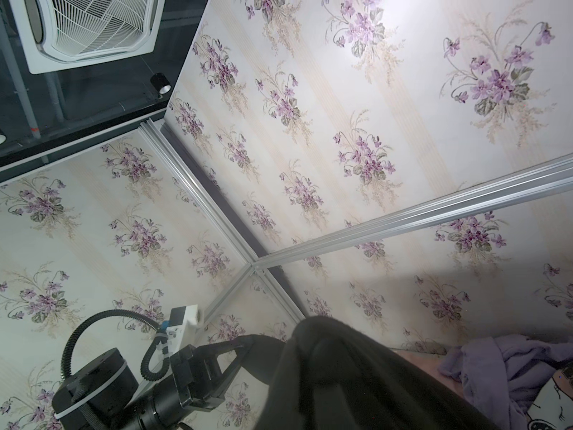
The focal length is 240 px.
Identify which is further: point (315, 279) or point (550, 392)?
point (315, 279)

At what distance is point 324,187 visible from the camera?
60.5 cm

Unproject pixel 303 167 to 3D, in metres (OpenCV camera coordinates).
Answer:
(0.048, -0.113, 0.613)

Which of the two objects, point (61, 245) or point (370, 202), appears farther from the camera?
point (61, 245)

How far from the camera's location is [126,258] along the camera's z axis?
2.291 ft

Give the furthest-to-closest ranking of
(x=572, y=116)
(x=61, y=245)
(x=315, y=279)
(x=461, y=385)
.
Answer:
(x=315, y=279) > (x=61, y=245) > (x=461, y=385) > (x=572, y=116)

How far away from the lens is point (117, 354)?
345mm

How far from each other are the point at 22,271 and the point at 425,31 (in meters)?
0.908

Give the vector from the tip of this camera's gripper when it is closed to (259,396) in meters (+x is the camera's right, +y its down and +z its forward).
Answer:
(-0.091, 0.511, 0.714)

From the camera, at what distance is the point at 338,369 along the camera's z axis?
0.075 m

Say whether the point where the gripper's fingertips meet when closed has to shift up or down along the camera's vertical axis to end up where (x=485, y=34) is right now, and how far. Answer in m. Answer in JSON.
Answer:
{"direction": "up", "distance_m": 0.272}

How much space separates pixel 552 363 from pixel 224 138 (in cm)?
83.9

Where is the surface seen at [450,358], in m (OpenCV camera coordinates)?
(0.357, 0.290, 0.499)

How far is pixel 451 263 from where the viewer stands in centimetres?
49.6

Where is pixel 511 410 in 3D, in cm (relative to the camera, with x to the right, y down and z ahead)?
(35.2, 28.5, 35.3)

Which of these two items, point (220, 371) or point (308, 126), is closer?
point (220, 371)

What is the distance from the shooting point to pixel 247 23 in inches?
19.60

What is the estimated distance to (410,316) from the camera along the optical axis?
629 millimetres

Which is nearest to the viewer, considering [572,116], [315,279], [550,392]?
[572,116]

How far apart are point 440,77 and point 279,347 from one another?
45.6 cm

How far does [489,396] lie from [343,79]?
57.0cm

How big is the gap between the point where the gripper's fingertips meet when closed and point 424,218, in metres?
0.397

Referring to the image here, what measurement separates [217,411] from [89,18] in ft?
7.678

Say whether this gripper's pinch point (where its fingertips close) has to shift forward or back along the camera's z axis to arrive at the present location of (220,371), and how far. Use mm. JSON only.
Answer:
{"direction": "forward", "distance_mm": 273}

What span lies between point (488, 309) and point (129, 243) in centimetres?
90.7

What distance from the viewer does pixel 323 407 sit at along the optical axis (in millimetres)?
61

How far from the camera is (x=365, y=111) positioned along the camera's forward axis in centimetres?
44.7
